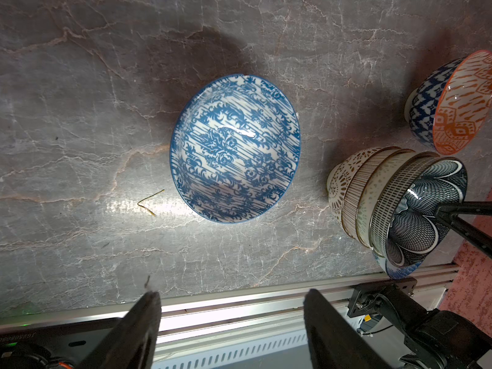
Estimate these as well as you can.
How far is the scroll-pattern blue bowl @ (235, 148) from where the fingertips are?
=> 152 mm
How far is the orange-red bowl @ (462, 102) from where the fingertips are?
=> 421 mm
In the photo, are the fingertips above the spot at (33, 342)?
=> yes
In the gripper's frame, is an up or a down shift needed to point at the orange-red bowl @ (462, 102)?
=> up
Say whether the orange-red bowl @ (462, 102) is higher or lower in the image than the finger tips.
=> higher
